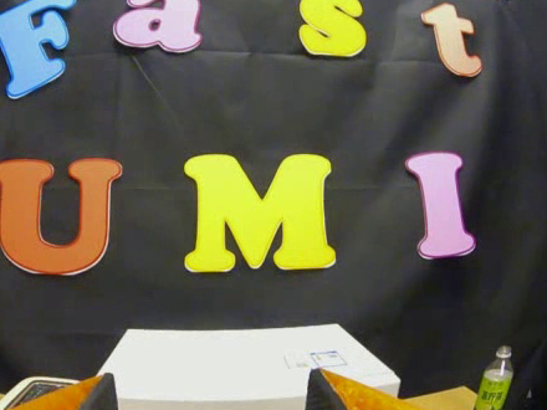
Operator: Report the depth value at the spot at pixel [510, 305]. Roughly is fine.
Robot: 927 millimeters
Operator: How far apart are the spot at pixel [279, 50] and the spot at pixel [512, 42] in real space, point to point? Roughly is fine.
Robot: 796 millimeters
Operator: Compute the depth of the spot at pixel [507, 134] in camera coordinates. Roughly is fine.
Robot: 967 millimeters
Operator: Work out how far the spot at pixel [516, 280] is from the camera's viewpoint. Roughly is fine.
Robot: 934 millimeters
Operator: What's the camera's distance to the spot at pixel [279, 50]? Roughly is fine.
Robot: 891 millimeters
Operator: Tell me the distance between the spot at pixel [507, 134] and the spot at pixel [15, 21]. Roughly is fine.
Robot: 1346 millimeters
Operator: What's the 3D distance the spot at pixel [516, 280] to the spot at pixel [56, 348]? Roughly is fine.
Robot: 1164 millimeters
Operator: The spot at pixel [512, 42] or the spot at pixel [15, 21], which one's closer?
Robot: the spot at pixel [15, 21]
